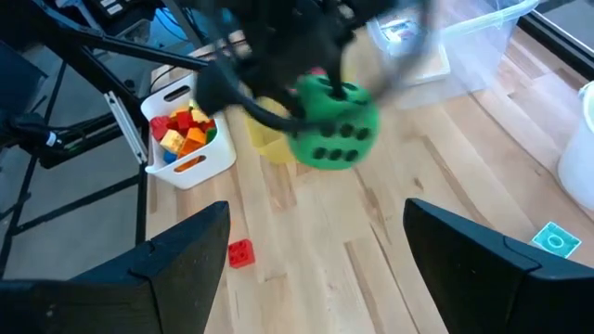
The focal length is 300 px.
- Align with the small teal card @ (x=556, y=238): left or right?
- right
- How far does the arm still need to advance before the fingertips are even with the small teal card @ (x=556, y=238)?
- 18.0 centimeters
